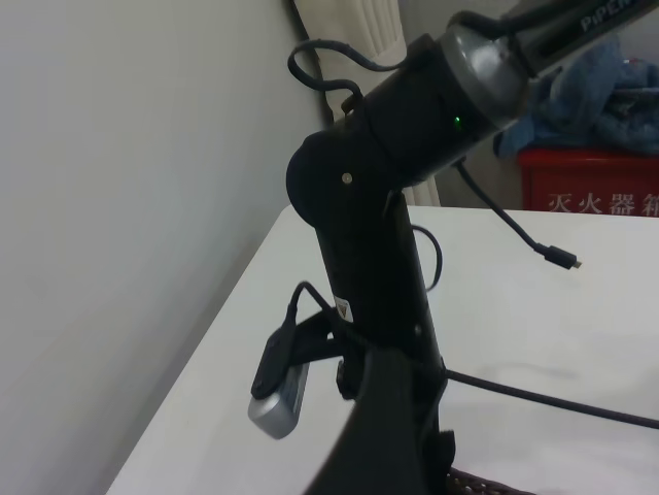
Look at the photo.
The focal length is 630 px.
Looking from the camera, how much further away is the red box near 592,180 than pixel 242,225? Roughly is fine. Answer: roughly 43cm
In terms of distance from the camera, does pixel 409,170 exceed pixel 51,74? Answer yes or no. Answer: no
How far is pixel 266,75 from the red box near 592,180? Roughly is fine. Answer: roughly 86cm
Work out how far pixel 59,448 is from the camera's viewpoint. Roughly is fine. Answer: roughly 74cm
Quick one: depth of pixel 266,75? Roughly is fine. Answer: roughly 118cm
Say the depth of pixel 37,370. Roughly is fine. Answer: roughly 70cm
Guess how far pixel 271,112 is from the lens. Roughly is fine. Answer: roughly 121cm
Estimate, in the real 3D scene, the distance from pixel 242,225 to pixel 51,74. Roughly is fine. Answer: roughly 47cm
